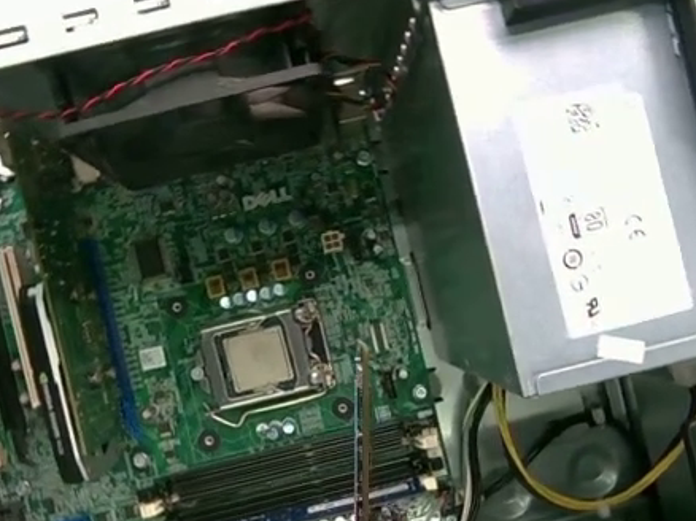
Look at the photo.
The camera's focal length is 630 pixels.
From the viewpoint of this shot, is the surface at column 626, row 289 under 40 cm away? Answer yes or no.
yes
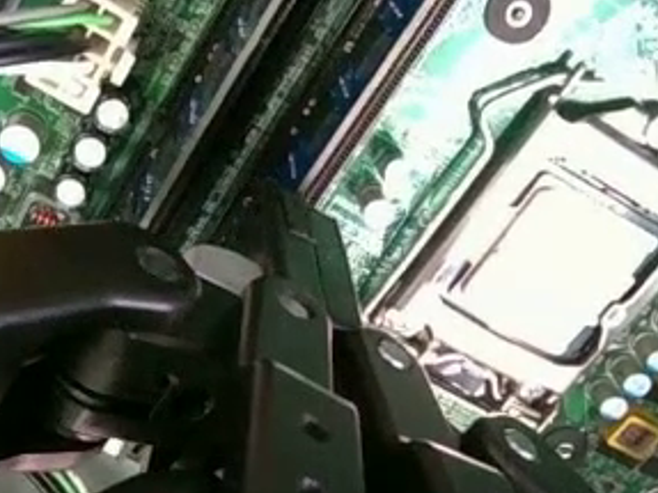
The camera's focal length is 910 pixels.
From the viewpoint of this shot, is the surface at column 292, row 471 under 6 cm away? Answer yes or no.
no
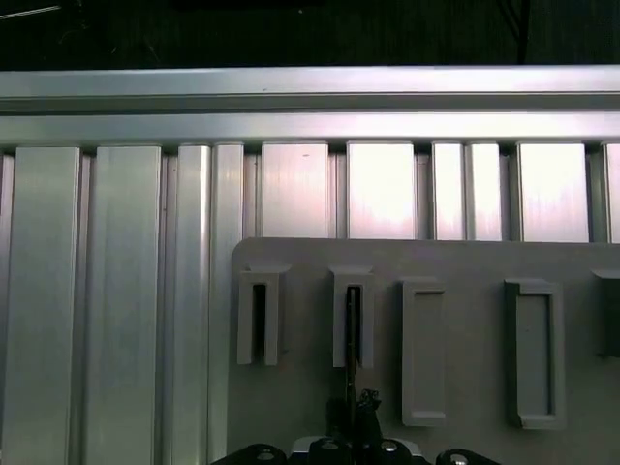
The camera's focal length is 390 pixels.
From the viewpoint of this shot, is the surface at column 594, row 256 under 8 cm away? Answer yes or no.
no
